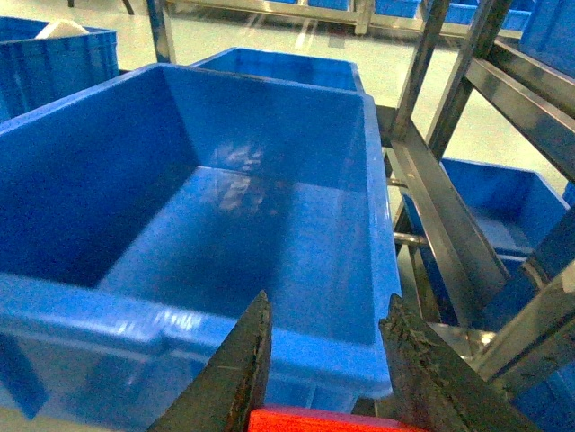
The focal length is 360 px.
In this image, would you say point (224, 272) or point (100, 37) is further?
point (100, 37)

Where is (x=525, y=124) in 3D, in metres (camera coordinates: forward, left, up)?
(0.574, -0.365, 0.159)

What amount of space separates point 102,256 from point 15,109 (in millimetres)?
461

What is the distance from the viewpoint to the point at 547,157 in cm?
50.2

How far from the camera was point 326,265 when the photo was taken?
480 millimetres

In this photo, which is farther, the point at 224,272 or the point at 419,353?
the point at 224,272

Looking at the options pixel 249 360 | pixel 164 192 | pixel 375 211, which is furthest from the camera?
pixel 164 192

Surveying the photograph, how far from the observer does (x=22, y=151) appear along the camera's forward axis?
329 mm

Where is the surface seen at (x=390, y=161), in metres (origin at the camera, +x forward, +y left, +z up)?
(0.953, -0.248, 0.165)

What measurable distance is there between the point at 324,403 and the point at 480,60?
0.857 meters

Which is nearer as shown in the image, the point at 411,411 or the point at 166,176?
the point at 411,411

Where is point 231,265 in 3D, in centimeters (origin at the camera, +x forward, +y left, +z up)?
(46.2, 8.3, -5.4)

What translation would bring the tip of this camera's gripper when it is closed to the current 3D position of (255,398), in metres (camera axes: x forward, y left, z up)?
(-0.023, 0.018, -0.015)

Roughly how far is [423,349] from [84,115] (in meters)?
0.450

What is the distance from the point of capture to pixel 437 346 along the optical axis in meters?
0.077

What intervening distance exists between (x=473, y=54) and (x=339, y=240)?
617 millimetres

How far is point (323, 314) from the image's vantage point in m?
0.415

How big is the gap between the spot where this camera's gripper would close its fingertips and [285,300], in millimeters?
332

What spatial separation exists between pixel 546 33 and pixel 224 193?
2.620 feet

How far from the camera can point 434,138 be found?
0.954m

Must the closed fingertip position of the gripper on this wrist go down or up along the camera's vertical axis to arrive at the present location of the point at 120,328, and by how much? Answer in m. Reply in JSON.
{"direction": "down", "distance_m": 0.025}

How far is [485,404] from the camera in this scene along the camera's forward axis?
64mm

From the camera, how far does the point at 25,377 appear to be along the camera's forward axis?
0.232m

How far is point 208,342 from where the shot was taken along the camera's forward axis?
163mm

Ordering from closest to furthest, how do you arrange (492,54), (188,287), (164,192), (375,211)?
(375,211) < (188,287) < (164,192) < (492,54)

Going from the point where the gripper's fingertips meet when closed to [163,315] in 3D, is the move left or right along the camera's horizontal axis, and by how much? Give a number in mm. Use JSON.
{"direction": "left", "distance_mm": 72}

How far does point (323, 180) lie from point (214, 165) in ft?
0.659
